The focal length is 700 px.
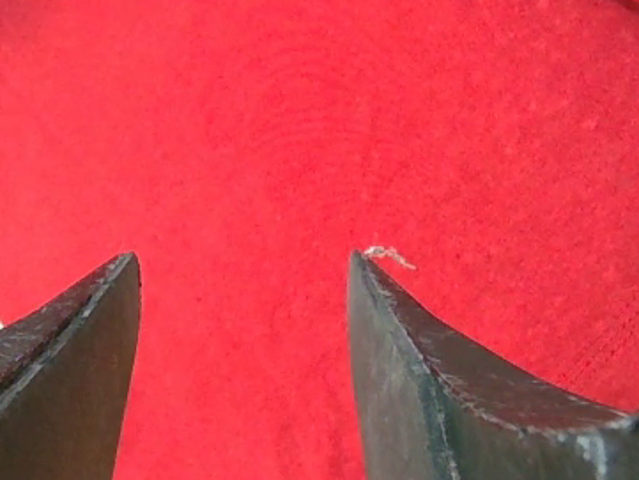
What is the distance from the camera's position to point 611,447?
43 mm

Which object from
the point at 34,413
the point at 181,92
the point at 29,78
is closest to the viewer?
the point at 34,413

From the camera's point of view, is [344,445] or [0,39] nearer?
[344,445]

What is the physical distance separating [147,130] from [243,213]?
78 mm

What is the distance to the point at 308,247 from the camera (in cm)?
31.2

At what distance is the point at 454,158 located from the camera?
282mm

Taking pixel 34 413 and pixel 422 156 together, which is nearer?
pixel 34 413

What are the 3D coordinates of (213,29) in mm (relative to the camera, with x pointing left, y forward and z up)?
(54, 343, 107)

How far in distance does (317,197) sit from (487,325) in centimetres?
9.1

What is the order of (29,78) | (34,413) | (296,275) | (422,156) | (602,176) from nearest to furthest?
(34,413) → (602,176) → (422,156) → (296,275) → (29,78)

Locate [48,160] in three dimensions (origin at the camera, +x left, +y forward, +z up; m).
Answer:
(0.161, 0.398, 0.047)

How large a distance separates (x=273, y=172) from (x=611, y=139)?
0.14 m

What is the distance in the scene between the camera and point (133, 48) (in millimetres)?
369

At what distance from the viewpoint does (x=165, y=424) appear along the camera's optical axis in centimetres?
34.5

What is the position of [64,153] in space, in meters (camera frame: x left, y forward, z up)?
(0.148, 0.392, 0.050)

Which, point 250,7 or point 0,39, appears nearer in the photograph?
point 250,7

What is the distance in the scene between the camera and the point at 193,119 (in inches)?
13.68

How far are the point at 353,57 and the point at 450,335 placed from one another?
22.4 cm

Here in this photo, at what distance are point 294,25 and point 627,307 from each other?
0.604 ft

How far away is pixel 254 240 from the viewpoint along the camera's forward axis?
0.33 m

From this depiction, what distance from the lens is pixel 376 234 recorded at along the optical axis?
29.7 centimetres

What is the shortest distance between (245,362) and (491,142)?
0.483ft

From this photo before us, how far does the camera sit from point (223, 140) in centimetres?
33.7
